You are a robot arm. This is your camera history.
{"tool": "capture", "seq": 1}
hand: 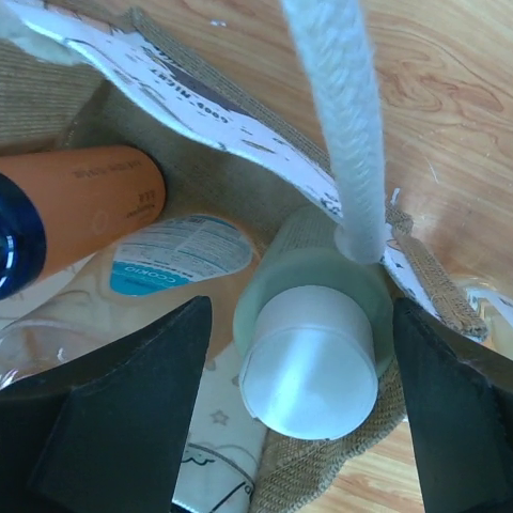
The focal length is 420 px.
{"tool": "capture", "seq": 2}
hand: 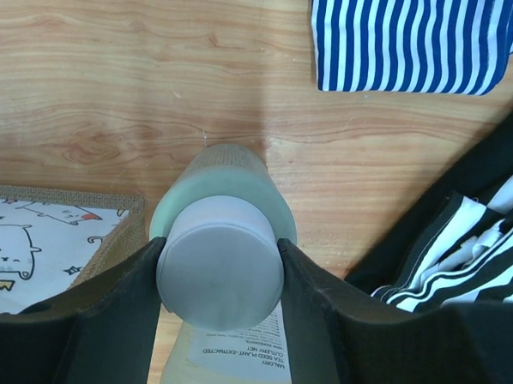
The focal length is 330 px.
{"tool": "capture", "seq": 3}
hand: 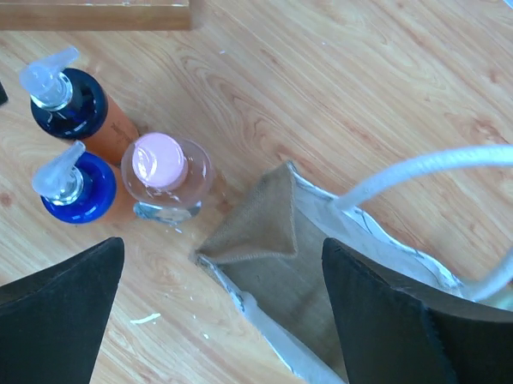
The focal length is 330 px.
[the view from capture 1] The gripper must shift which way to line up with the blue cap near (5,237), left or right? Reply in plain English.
To grasp the blue cap near (5,237), the jaws have to slide left.

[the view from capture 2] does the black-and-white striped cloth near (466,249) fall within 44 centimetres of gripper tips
yes

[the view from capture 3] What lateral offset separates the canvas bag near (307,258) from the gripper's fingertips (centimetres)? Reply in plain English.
Compared with the fingertips, the canvas bag near (307,258) sits off to the side by 9.0 centimetres to the right.

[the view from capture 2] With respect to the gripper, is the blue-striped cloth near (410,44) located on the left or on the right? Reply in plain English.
In the photo, the blue-striped cloth near (410,44) is found to the right of the gripper.

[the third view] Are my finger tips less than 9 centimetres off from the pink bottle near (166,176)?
yes

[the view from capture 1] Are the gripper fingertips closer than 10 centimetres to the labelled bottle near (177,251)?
yes

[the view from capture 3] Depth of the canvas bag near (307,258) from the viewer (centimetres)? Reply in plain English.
The canvas bag near (307,258) has a depth from the camera of 39.1 centimetres.

